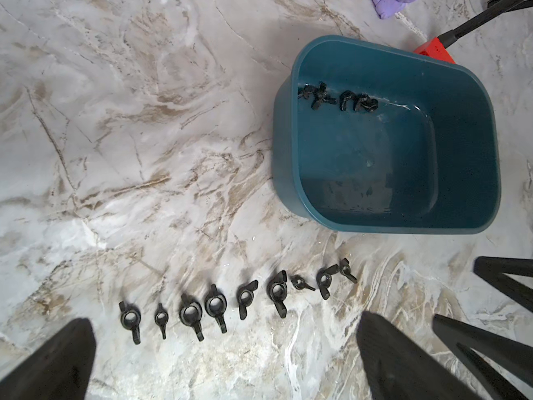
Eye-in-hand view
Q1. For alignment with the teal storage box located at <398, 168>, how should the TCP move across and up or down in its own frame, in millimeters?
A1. Right 206 mm and down 54 mm.

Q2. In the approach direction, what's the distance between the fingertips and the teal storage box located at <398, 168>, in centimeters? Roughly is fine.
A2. 23 cm.

